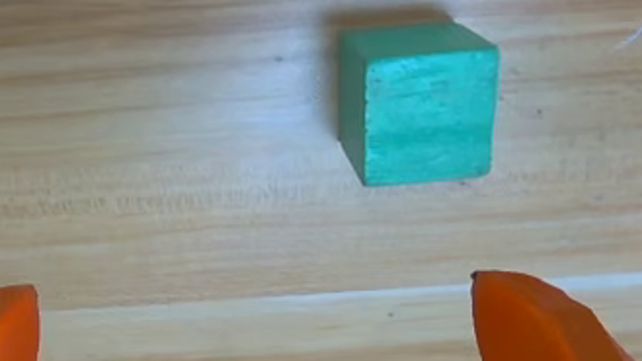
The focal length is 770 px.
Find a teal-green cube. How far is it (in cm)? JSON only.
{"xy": [418, 84], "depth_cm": 22.7}
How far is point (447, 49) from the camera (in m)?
0.226
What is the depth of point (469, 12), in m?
0.258
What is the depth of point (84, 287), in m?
0.302
